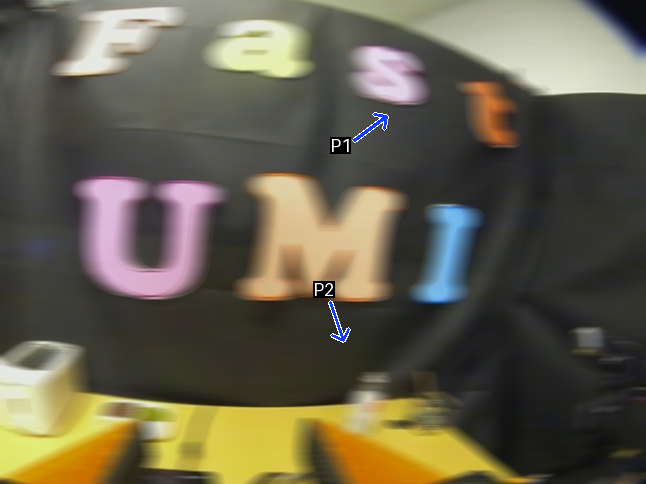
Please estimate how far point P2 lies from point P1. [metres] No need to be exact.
0.62

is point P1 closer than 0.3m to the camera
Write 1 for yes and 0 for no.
0

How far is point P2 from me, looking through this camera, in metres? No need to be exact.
0.76

